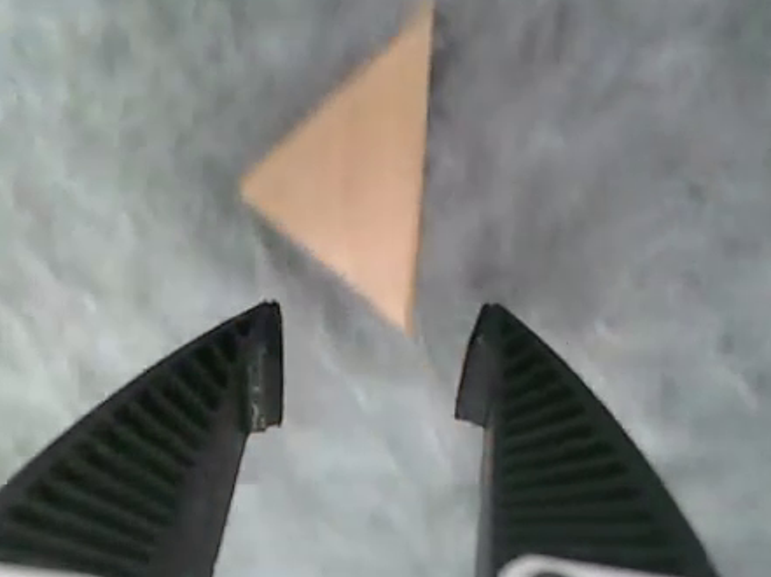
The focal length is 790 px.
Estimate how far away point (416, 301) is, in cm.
12.5
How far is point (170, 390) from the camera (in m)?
0.104
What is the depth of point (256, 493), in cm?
14.5
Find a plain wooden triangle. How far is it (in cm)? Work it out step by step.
Position in the image: (340, 186)
Endpoints: (270, 154), (424, 166)
Size in pixels = √((424 − 270)² + (166 − 154)²) = 154 px
Actual size ≈ 2.2 cm
Depth = focal length × actual size / size in pixels = 790 × 2.2 / 154 = 11.3 cm
